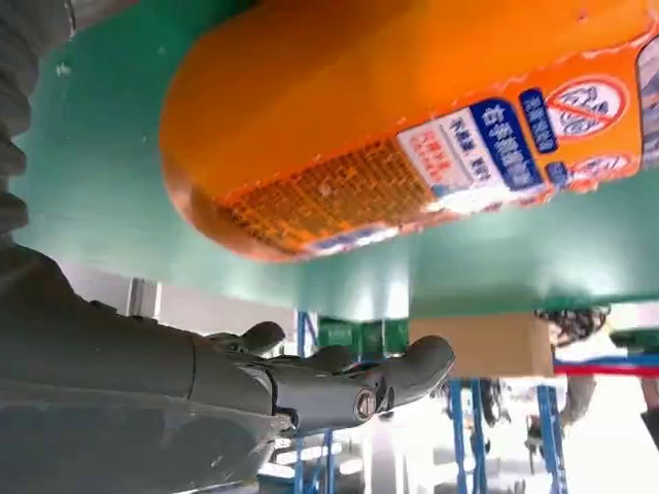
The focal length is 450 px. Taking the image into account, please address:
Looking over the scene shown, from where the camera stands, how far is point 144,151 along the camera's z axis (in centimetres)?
23.7

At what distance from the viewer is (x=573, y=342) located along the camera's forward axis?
76.9cm

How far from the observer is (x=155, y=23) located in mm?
150

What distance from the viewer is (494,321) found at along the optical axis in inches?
29.92

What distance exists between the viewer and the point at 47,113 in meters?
0.20

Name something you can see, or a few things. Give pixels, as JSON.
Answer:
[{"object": "bottle", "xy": [411, 124]}]

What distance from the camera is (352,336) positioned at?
2.82 meters

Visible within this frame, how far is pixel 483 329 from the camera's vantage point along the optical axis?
76.7cm

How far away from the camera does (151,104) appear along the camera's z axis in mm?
196
